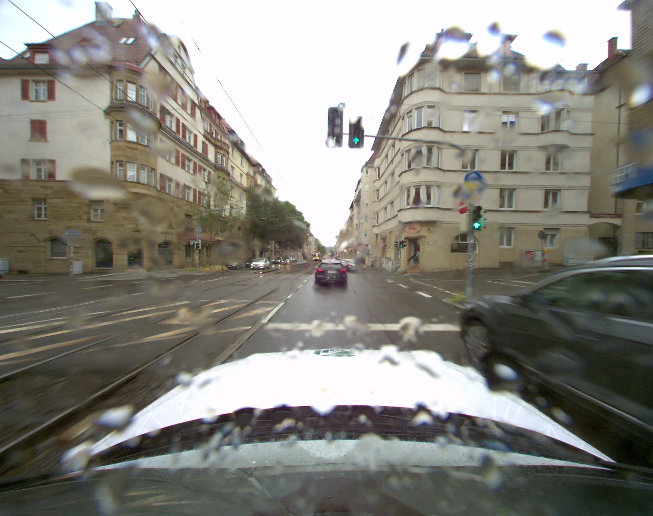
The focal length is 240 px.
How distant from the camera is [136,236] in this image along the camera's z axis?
2088cm

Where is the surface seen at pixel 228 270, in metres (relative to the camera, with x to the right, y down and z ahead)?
(-11.57, 1.52, 27.62)

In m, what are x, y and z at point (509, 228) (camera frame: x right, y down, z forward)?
(15.09, -2.32, 20.66)

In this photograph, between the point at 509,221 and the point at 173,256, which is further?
the point at 173,256

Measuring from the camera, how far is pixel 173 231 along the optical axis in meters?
25.3

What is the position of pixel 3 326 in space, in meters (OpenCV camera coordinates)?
(-6.59, 1.38, 4.91)

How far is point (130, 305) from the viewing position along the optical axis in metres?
7.10

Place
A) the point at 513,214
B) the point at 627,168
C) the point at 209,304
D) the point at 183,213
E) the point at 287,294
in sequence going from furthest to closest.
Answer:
the point at 183,213
the point at 513,214
the point at 287,294
the point at 209,304
the point at 627,168

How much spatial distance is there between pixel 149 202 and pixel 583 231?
37048 mm

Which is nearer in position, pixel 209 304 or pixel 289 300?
pixel 209 304

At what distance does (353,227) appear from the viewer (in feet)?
214

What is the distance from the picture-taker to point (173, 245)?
83.9 ft

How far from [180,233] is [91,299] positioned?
20.2 meters

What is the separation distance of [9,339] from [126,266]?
20516mm

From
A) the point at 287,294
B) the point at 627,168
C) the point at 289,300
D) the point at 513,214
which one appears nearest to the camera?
the point at 627,168

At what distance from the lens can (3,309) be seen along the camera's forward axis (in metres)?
6.71

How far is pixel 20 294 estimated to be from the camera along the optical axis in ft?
32.0

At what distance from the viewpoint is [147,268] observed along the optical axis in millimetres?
21935

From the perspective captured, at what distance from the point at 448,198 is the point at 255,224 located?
30.7 m

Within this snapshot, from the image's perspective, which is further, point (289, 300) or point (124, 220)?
point (124, 220)

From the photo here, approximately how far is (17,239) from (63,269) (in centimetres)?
451

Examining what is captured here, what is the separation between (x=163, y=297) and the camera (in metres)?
8.59

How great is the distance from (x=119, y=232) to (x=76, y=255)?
407 cm
